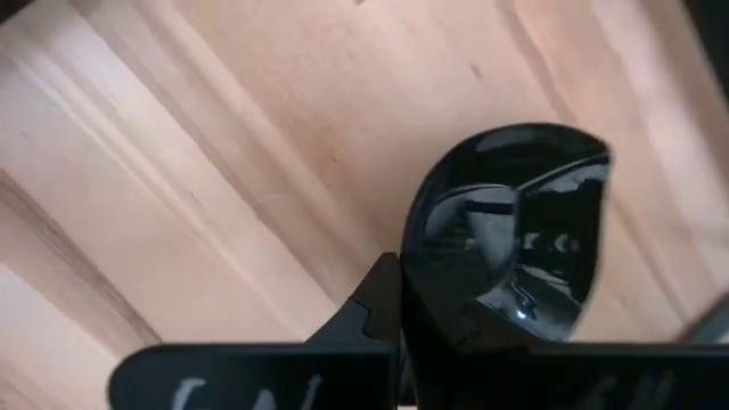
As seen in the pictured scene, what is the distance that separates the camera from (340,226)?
0.128m

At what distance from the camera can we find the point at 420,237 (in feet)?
0.379

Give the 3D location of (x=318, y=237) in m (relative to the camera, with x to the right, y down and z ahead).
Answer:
(-0.017, 0.010, 0.127)

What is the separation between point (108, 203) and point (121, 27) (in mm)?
51

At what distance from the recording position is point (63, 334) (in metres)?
0.117

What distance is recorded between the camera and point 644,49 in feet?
0.452

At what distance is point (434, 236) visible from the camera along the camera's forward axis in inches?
4.55

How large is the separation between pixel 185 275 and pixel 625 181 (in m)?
0.171

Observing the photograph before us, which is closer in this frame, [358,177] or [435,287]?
[435,287]

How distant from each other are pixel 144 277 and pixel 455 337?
0.105 m

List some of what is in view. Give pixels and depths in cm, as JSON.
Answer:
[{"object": "glossy black mini plate", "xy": [514, 228], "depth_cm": 12.0}]

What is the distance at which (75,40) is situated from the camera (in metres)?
0.102

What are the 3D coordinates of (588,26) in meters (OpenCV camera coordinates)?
(0.079, -0.065, 0.131)

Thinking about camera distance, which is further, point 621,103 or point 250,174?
point 621,103

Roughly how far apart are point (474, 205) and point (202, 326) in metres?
0.100

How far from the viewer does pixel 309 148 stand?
12.1 cm

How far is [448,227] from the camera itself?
116 millimetres

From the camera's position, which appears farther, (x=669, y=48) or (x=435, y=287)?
(x=669, y=48)
